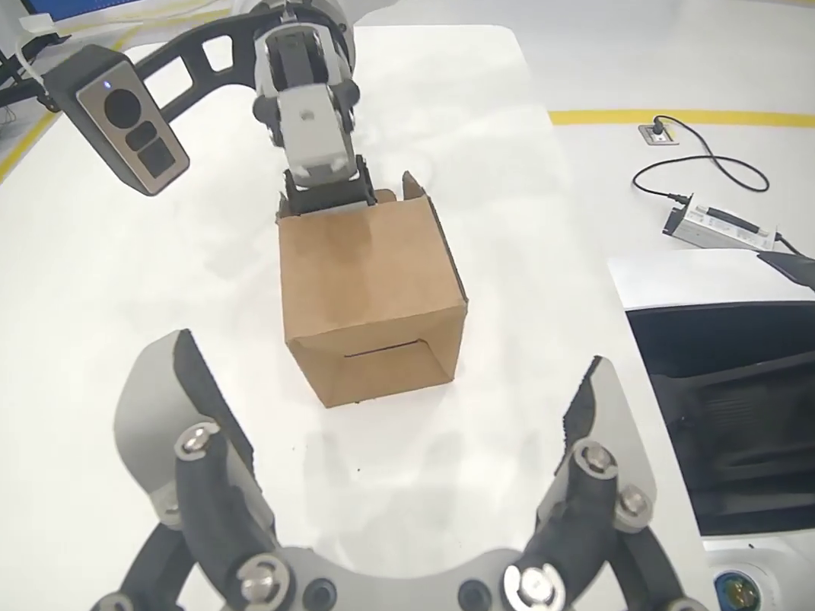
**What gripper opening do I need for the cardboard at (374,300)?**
83 mm

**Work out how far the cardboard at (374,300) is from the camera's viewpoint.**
164 mm

